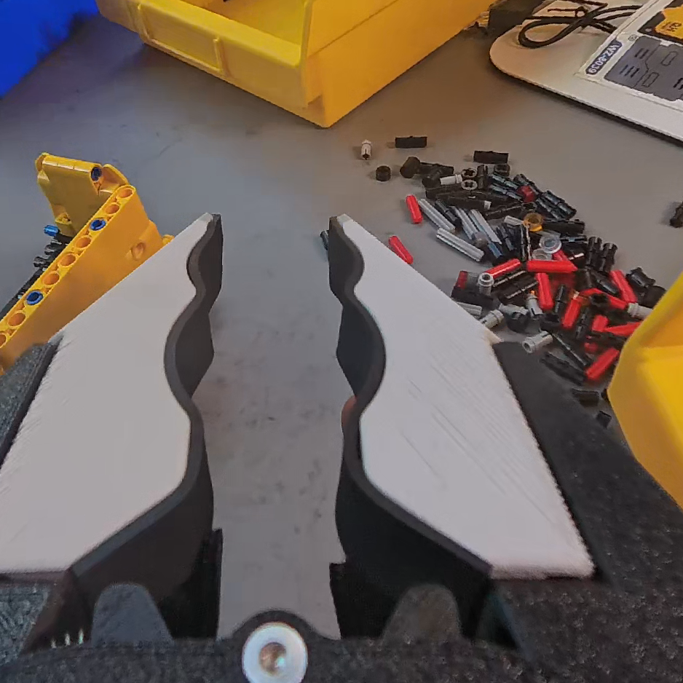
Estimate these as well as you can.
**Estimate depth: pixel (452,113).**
roughly 31.3 centimetres

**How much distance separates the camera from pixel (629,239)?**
roughly 25.4 centimetres

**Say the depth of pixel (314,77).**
roughly 27.2 centimetres

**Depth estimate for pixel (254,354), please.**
roughly 23.5 centimetres

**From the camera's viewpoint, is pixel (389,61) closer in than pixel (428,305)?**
no

